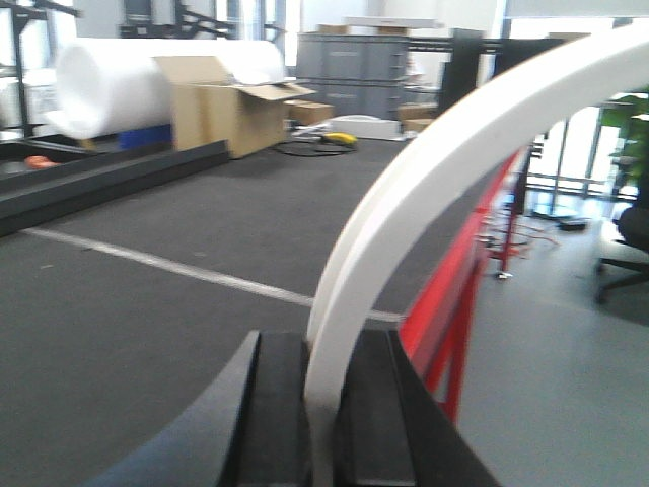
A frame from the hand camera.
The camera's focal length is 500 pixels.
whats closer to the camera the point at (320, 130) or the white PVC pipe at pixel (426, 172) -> the white PVC pipe at pixel (426, 172)
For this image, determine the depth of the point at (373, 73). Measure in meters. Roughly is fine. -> roughly 2.4 m
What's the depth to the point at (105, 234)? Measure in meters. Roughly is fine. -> roughly 1.1 m
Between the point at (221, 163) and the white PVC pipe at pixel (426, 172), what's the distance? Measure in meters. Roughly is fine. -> roughly 1.7 m
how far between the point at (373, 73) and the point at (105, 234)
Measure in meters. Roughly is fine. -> roughly 1.7 m
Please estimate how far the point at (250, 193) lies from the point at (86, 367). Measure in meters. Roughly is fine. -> roughly 0.8 m
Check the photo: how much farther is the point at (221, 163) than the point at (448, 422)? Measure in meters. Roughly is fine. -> roughly 1.6 m
